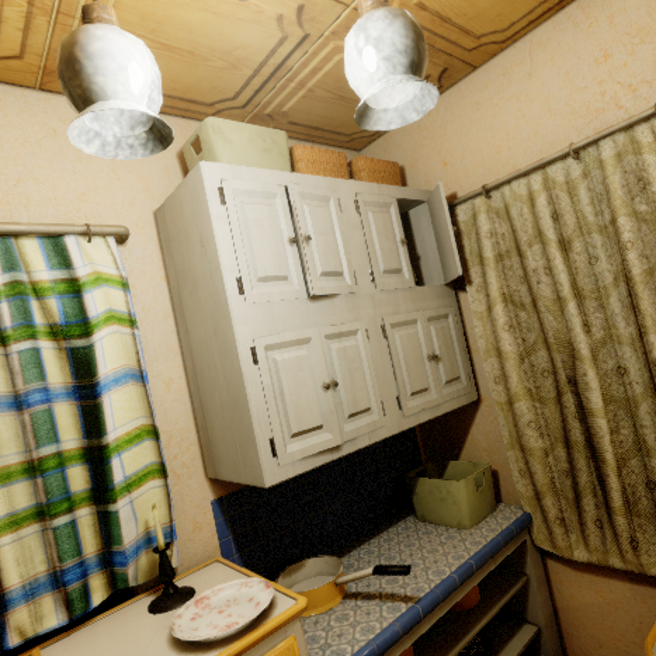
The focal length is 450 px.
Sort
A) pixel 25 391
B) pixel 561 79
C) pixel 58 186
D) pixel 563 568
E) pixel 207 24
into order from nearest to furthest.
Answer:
pixel 25 391
pixel 207 24
pixel 58 186
pixel 561 79
pixel 563 568

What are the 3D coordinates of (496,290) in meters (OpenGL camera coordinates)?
(0.79, 0.17, -2.08)

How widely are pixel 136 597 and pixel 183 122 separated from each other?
6.32 ft

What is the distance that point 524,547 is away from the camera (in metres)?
2.09

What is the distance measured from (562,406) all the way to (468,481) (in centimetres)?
54

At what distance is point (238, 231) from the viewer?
5.17 ft

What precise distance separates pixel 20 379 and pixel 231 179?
37.3 inches

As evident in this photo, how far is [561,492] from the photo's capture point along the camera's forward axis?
2.00 meters

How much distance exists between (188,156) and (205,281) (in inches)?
23.5

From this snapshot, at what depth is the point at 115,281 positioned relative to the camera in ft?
5.45

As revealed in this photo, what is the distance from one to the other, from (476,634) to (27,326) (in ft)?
7.15

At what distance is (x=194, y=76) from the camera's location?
181 cm

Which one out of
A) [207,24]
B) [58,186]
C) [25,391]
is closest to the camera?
[25,391]

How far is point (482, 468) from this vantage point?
7.08ft

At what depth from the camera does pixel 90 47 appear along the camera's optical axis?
874 mm

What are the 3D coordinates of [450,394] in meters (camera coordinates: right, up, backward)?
(0.59, -0.32, -2.15)

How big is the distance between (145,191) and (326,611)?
180cm

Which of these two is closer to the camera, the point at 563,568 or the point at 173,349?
the point at 173,349

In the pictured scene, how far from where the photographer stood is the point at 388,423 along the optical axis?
6.13 feet

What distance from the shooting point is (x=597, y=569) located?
1977 millimetres

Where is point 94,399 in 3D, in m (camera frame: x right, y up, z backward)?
(-0.79, -0.25, -1.55)

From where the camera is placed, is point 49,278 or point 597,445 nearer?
point 49,278
